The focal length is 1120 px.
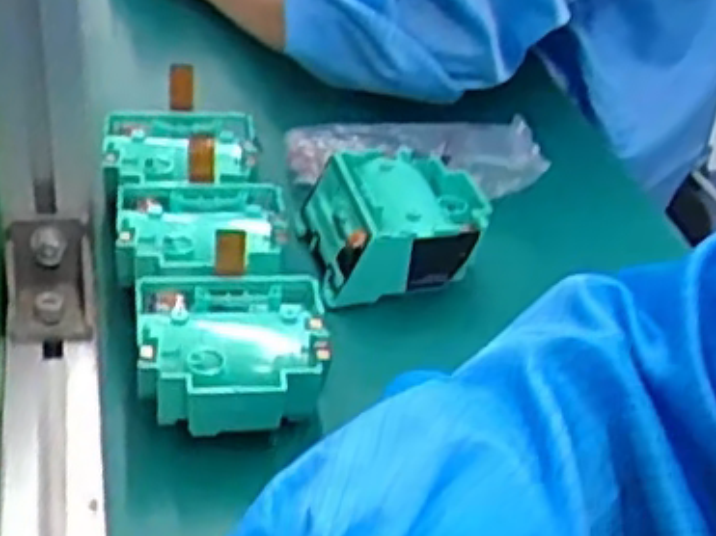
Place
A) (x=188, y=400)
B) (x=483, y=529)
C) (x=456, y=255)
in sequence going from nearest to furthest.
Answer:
(x=483, y=529), (x=188, y=400), (x=456, y=255)

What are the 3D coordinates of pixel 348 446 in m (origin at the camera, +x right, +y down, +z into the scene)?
(-0.003, 0.052, 0.324)

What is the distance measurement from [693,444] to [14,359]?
283mm

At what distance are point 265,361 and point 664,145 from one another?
16.58 inches

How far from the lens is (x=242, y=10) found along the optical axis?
0.723 meters

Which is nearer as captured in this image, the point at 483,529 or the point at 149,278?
the point at 483,529

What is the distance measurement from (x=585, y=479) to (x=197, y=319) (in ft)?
0.556

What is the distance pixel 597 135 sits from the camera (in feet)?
2.434

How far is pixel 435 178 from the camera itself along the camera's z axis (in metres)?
0.546

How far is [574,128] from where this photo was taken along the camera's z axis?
2.425 ft

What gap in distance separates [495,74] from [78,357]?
0.295 m

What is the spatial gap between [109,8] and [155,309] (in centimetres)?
39.9

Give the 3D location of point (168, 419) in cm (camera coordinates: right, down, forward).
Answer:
(-7.2, 5.8, 42.5)

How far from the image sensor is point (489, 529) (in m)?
0.303

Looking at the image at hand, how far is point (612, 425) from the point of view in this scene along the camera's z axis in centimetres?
34.8

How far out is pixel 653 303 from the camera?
36.8 centimetres

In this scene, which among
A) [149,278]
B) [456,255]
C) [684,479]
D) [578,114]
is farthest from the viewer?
[578,114]

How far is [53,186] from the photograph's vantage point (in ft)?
1.690

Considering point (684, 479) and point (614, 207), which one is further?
point (614, 207)

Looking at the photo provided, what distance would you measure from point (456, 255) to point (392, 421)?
0.195 metres

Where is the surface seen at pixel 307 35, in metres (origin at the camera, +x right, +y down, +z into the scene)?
(-0.028, -0.130, 0.629)

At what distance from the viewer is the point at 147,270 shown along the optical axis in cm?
45.9

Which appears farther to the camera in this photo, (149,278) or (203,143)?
(203,143)
